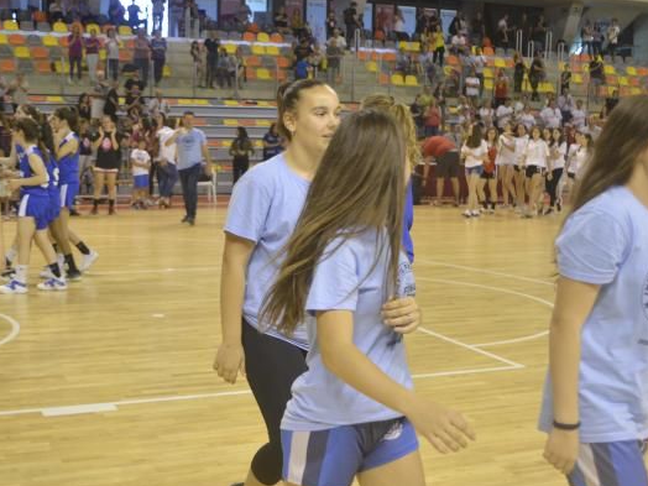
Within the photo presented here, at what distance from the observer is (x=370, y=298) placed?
2626 mm

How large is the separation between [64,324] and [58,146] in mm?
2896

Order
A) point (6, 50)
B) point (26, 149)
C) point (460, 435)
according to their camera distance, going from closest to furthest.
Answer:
point (460, 435)
point (26, 149)
point (6, 50)

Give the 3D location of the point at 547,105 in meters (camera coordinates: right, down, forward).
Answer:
(5.67, -3.48, 26.94)

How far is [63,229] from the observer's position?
422 inches

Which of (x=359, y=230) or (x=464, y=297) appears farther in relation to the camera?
(x=464, y=297)

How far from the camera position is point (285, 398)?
3537mm

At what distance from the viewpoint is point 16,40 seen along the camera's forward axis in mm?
23922

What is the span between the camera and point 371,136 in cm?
265

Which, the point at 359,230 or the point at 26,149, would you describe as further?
the point at 26,149

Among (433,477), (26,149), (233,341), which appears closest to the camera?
(233,341)

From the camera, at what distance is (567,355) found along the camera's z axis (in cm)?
268

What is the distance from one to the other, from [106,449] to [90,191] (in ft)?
53.3

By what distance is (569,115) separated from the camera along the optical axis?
27.1 metres

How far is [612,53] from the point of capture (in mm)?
33149

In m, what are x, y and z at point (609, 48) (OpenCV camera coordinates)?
(8.83, -6.00, 33.03)

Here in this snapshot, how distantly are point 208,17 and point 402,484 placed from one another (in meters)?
27.7

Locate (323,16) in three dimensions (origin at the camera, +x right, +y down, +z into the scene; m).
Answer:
(-0.04, -7.47, 34.88)

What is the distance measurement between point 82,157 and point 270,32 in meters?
10.6

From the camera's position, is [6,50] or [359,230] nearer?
[359,230]

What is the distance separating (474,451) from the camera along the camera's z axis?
213 inches

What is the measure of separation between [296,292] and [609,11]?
37497mm

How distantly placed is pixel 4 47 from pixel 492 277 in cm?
1593
